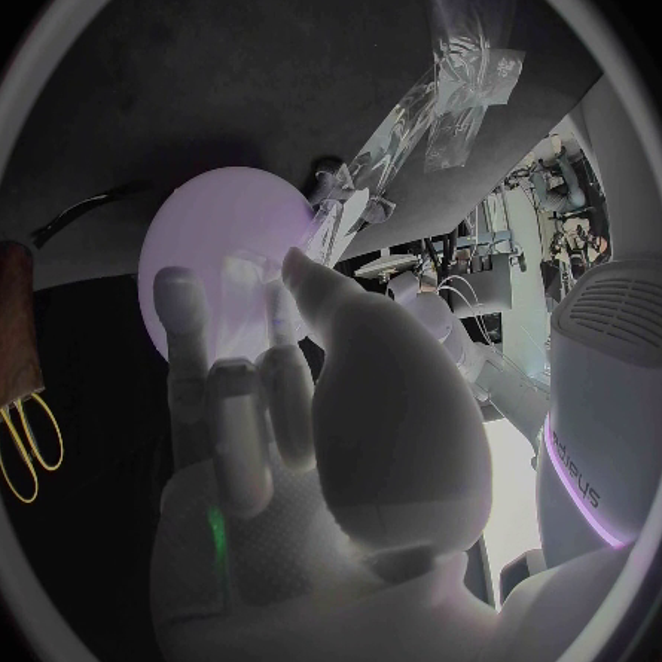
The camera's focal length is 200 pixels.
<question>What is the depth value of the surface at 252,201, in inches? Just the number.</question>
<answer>4.6</answer>
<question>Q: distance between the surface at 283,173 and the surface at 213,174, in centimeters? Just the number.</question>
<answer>8.6</answer>
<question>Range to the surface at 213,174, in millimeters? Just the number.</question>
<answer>113</answer>
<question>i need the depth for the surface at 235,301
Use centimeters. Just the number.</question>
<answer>12.1</answer>
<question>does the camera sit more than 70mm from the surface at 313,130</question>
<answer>Yes.</answer>
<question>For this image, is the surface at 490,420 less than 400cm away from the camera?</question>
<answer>Yes.</answer>
